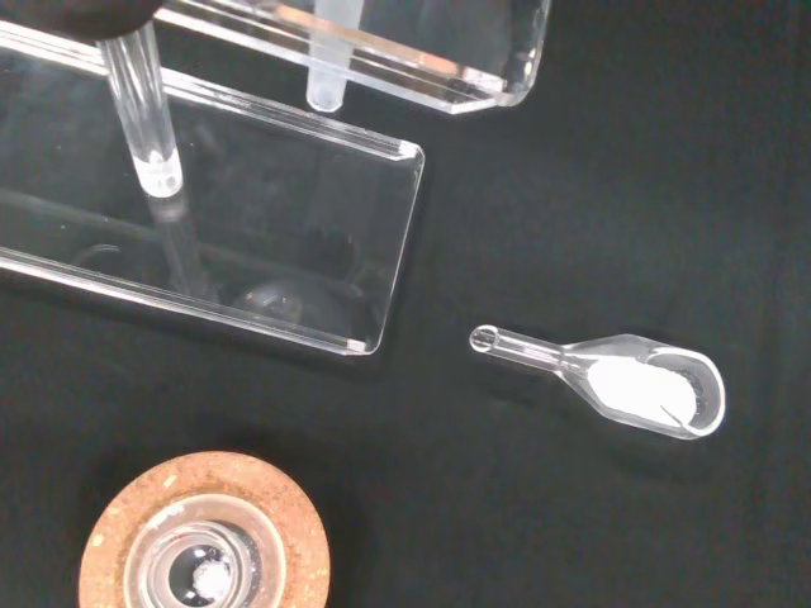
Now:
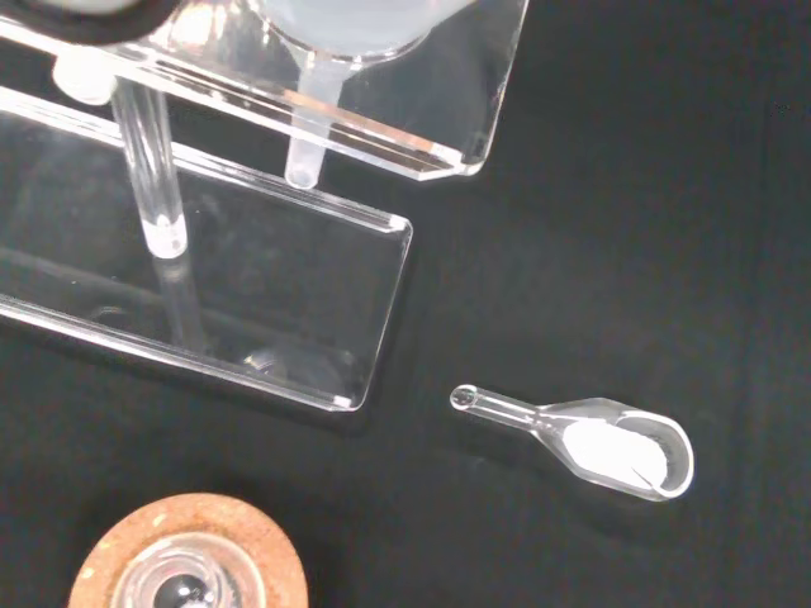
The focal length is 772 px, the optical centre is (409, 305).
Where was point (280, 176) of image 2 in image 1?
[281, 103]
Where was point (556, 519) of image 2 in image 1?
[582, 461]
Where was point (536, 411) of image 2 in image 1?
[561, 350]
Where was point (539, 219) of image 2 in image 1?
[559, 142]
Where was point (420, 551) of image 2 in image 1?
[442, 498]
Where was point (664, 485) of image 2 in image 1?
[694, 422]
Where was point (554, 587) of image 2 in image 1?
[581, 529]
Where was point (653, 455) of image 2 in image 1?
[682, 391]
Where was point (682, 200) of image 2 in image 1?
[712, 117]
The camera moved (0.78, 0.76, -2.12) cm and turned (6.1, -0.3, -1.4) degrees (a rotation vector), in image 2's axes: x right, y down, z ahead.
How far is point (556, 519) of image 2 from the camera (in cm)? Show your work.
In image 1: (582, 461)
Lens distortion: small
Without the rotation = (582, 461) rotated by (-6.1, 0.3, 1.4) degrees = (586, 553)
Disparity in y = 553 - 519 = 34 px
Pixels from centre = 553 - 305 = 248 px
Depth = (focal length × move down - pixels from centre × move ahead) / disparity = (772 × 0.76 - 248 × (-2.12)) / 34 = (586.72 - (-525.76)) / 34 = 1112.48 / 34 = 32.7 cm
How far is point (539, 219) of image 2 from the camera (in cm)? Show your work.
In image 1: (559, 142)
Lens distortion: small
Without the rotation = (559, 142) rotated by (-6.1, 0.3, 1.4) degrees = (564, 230)
Disparity in x = 564 - 539 = 25 px
Pixels from centre = 564 - 409 = 155 px
Depth = (focal length × move right - pixels from centre × move ahead) / disparity = (772 × 0.78 - 155 × (-2.12)) / 25 = (602.16 - (-328.6)) / 25 = 930.76 / 25 = 37.2 cm
